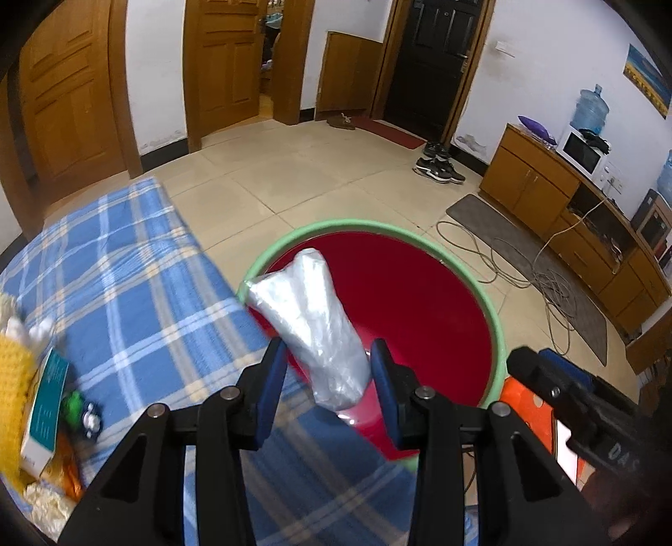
- distance from camera to the spot at x=263, y=115: 202 cm
- camera range to the spot at x=464, y=237: 120 cm
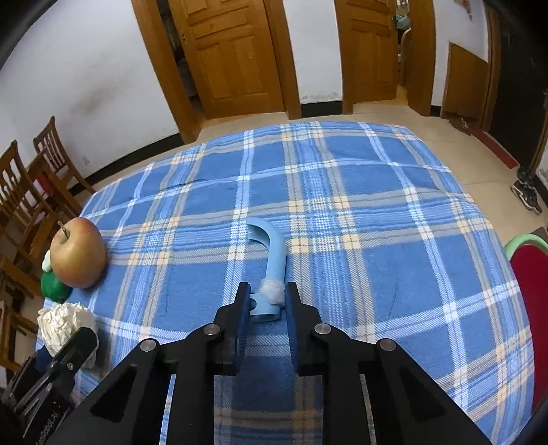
- distance from camera to the spot at x=335, y=123: 23 cm
- camera range to the spot at x=214, y=371: 6 cm
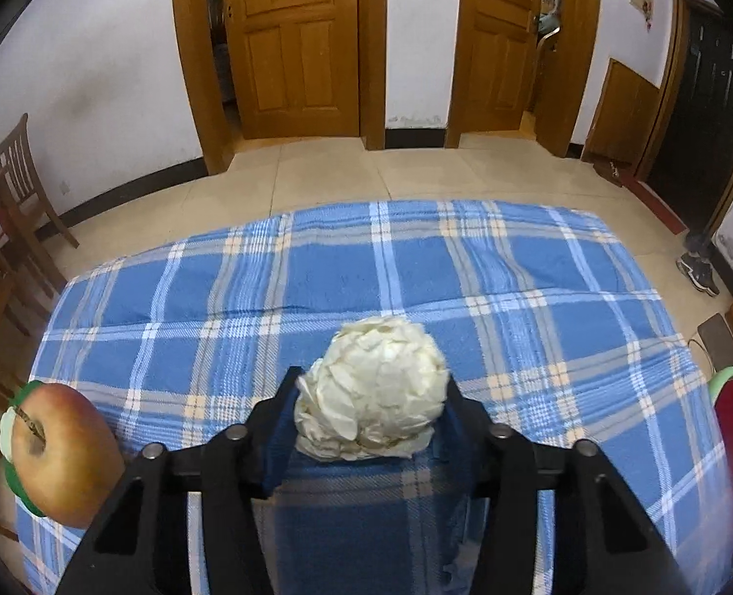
- distance from camera to the spot at x=151, y=239: 111 cm
- camera range to the spot at x=552, y=215: 21 cm
